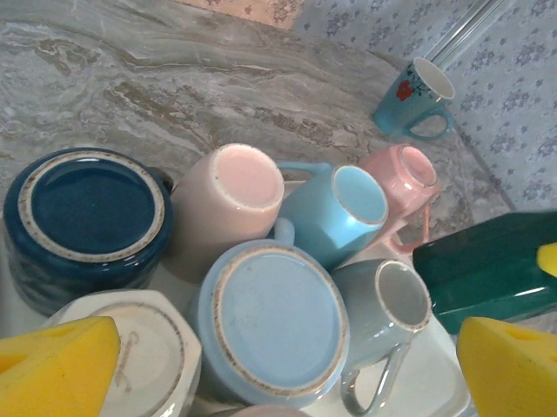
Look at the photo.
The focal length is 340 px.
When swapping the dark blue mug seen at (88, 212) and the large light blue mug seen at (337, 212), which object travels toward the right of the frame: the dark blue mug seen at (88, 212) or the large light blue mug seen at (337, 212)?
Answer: the dark blue mug
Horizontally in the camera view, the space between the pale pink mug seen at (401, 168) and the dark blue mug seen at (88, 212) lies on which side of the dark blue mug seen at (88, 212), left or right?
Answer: right
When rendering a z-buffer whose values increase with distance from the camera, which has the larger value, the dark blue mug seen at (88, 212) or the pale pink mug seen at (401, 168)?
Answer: the pale pink mug
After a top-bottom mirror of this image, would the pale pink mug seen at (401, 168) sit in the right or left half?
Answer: right
